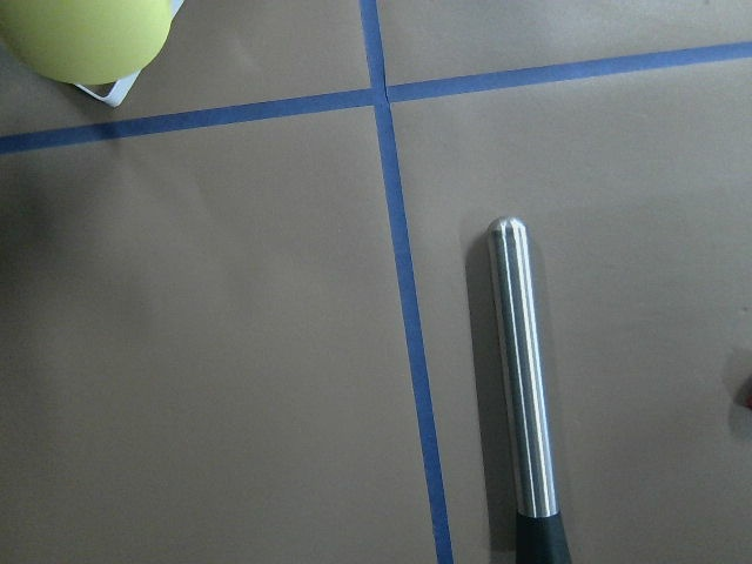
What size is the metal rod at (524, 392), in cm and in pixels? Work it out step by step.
Physical span ≈ 17.4 cm
Edge pixels: (506, 217), (538, 516)
Span in the image = √((538 - 506)² + (516 - 217)²) = 301 px
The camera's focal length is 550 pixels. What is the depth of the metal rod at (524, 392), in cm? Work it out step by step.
Depth = focal length · physical span / span in the image = 550 · 17.4 / 301 = 31.8 cm
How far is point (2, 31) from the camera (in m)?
0.209
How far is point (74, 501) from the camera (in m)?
0.322
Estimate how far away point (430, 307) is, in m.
0.328
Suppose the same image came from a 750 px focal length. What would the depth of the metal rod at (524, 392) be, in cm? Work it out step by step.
Depth = focal length · physical span / span in the image = 750 · 17.4 / 301 = 43.4 cm
